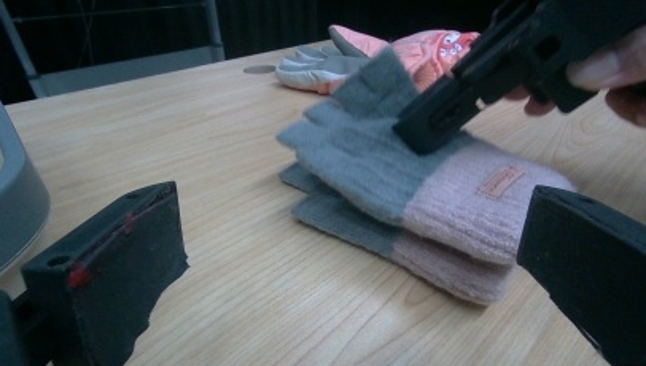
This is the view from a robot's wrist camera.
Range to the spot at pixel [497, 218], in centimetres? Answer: 14.1
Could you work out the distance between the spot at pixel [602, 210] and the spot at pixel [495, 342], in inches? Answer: 3.6
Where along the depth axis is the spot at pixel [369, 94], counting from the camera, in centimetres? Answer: 20.7
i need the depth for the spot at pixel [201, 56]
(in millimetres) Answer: 1594
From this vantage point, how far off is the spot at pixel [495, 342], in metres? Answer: 0.140
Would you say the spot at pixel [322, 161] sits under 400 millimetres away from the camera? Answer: yes
